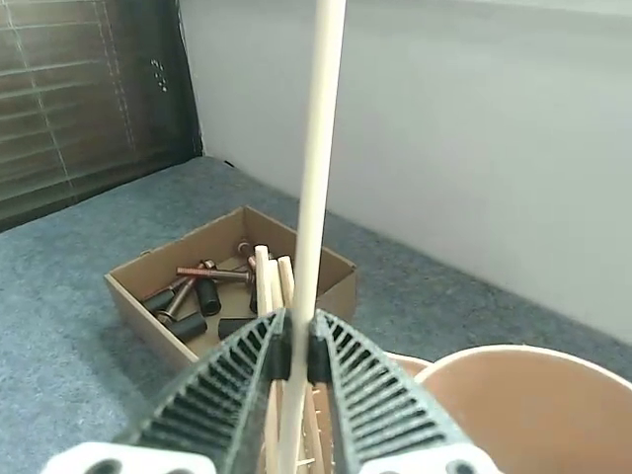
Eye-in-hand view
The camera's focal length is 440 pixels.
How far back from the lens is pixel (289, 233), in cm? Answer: The camera is 43.6 centimeters from pixel (289, 233).
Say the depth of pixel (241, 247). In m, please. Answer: The camera is 0.478 meters from pixel (241, 247).
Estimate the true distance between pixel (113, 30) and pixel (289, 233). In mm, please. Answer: That's roughly 345 millimeters.
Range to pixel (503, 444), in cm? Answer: Depth: 14.8 centimeters.
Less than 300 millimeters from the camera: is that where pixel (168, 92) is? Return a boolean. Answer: False
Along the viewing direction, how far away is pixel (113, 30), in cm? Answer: Estimated at 53.7 centimeters.
